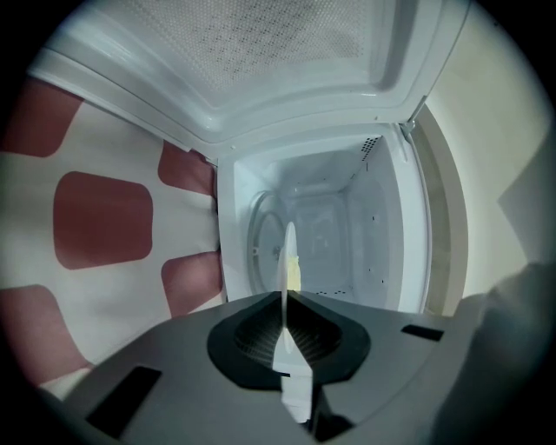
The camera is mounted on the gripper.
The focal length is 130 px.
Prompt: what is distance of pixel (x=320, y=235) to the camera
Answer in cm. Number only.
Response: 36.1

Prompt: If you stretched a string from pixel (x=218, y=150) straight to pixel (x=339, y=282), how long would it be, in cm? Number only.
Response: 40.1

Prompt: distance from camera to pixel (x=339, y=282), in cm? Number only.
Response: 33.6

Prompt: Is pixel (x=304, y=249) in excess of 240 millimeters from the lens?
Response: yes

